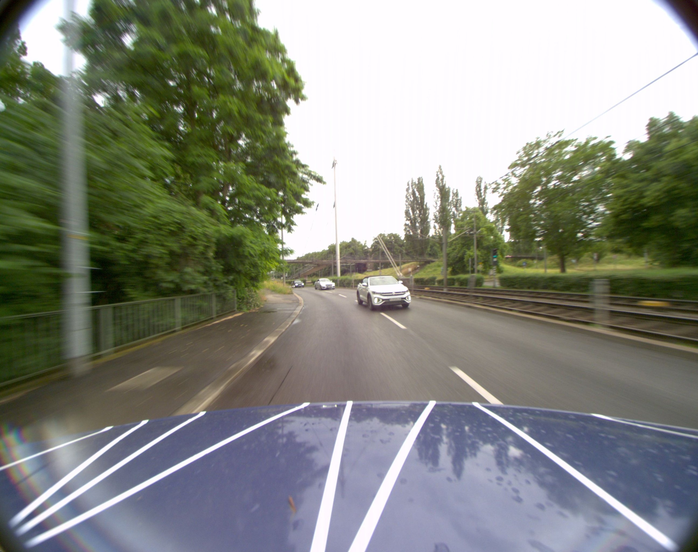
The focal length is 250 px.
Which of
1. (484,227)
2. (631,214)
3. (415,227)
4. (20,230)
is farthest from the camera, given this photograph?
(415,227)

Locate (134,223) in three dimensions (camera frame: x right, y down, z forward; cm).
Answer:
(-602, -153, 684)

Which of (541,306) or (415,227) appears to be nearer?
(541,306)

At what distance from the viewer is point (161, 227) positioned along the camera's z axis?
6592 millimetres

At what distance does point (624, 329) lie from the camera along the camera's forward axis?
21.3 ft

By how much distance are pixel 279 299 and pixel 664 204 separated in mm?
29065

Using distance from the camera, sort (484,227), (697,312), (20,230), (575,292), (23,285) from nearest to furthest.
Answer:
1. (20,230)
2. (23,285)
3. (697,312)
4. (575,292)
5. (484,227)

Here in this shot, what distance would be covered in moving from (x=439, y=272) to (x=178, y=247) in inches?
2402

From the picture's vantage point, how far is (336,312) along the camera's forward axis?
11504 mm

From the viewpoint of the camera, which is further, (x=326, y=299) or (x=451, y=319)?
(x=326, y=299)

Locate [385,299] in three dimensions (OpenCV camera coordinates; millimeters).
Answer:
(1638, 936, 11388)

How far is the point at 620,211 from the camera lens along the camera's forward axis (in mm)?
18384

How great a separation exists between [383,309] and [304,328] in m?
4.52

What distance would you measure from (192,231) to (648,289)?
1785 centimetres

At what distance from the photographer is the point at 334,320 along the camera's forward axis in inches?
372

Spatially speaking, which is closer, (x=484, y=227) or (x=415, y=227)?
(x=484, y=227)

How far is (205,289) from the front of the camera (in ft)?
28.7

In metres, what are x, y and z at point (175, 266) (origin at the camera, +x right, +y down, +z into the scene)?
(-5.58, -0.40, 7.84)

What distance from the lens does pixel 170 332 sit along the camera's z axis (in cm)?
659

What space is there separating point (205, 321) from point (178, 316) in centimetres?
159

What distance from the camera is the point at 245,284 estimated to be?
1380cm

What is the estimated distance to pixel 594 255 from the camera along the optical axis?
56.5 meters

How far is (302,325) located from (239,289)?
464 cm
